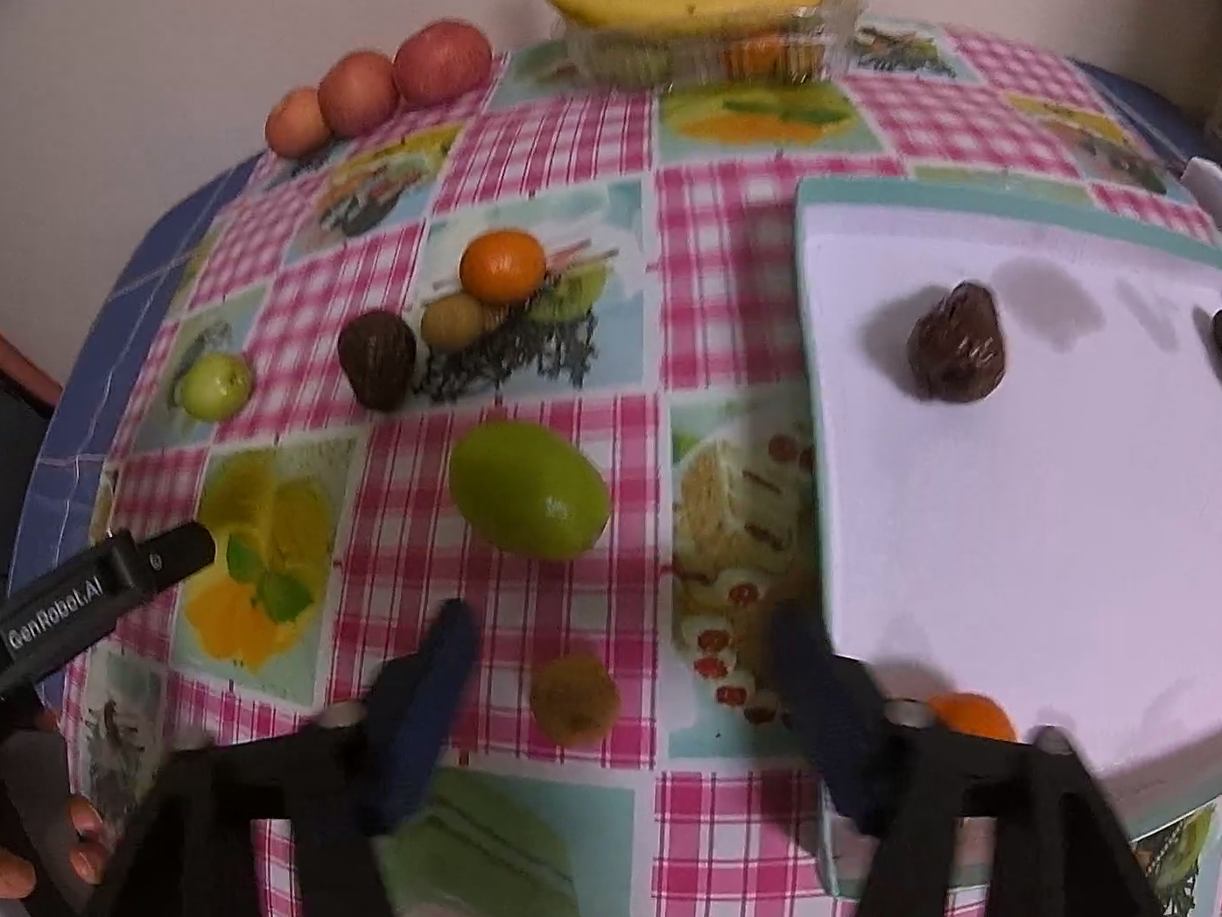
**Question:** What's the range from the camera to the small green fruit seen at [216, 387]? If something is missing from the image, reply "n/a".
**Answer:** about 21.0 centimeters

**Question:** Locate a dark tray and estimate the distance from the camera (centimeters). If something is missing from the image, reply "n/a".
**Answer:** n/a

